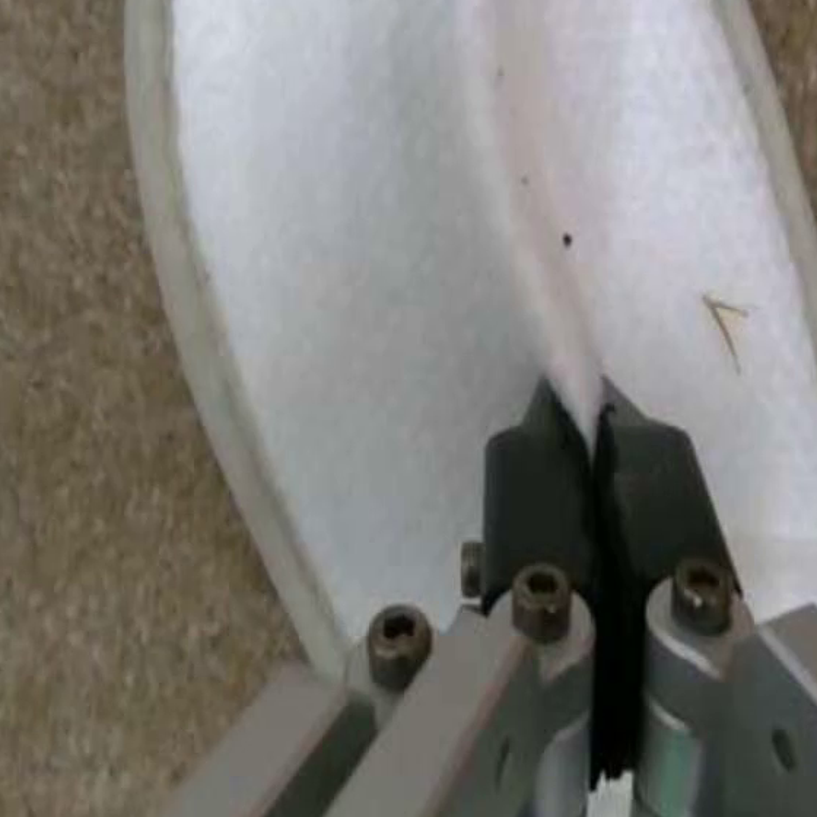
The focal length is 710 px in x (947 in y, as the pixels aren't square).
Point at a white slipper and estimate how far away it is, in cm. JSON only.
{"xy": [463, 142], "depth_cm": 13.2}
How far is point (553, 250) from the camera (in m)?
0.14
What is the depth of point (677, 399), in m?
0.14
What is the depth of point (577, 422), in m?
0.13
